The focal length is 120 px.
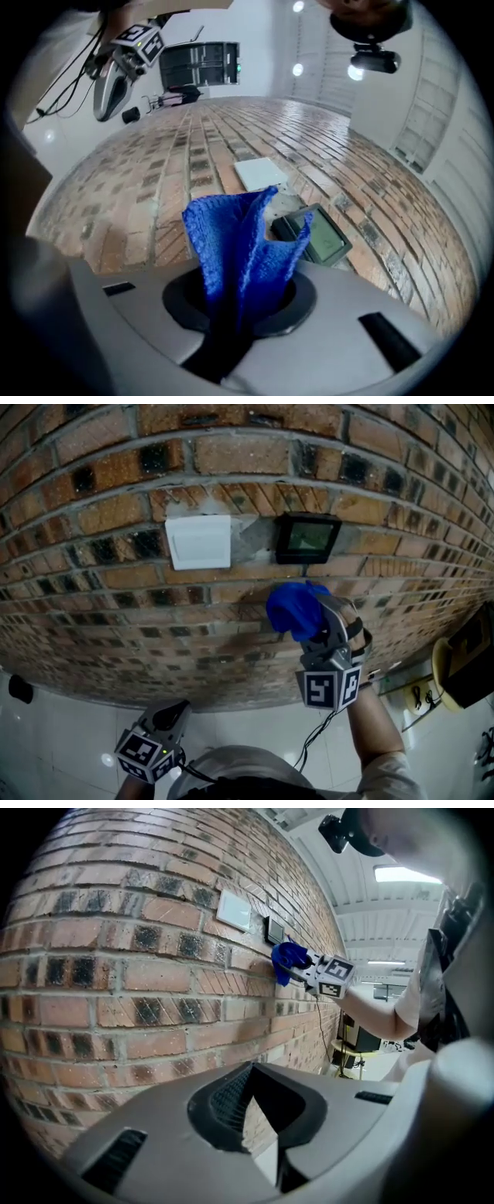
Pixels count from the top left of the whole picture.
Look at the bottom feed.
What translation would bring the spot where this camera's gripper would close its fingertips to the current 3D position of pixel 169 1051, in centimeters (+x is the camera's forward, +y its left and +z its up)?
(7.9, 15.8, -3.4)

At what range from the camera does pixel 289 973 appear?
0.318m

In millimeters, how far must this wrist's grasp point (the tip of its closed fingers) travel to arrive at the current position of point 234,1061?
217

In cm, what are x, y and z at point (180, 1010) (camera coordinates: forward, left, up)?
(19.8, 12.6, -1.0)

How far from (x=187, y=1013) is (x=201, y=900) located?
0.241m

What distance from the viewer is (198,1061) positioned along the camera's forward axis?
0.753ft

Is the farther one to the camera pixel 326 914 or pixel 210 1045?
pixel 326 914

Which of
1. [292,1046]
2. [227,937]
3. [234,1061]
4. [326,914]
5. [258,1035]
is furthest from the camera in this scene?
[326,914]

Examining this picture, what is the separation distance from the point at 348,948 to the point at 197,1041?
12.208 ft

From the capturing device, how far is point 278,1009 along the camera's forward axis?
407 millimetres

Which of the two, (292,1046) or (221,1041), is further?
(292,1046)

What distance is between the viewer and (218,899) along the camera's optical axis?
8.28 inches

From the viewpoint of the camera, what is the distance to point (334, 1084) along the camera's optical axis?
0.059 meters

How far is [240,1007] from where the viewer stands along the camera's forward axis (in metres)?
0.292

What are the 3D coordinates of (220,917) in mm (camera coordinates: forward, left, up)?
(214, 61, 191)

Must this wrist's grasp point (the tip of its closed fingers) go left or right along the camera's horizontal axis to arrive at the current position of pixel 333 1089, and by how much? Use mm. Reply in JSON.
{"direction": "right", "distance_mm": 45}

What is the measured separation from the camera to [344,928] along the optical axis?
5.728ft

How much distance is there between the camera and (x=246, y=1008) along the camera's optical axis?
1.001 feet

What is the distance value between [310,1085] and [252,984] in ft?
0.888

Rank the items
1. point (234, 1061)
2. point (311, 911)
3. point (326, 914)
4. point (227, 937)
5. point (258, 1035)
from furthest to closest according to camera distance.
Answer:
point (326, 914) > point (311, 911) > point (258, 1035) > point (234, 1061) > point (227, 937)

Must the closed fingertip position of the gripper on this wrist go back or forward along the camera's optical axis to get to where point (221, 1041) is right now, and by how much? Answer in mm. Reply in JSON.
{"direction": "forward", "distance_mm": 154}

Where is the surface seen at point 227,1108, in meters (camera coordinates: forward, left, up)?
(0.065, 0.015, -0.072)

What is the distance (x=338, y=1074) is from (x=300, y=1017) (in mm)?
1329

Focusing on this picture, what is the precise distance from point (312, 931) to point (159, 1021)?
2.773 feet

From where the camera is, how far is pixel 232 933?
0.821 ft

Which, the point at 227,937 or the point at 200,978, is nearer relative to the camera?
the point at 200,978

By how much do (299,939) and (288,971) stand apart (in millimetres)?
288
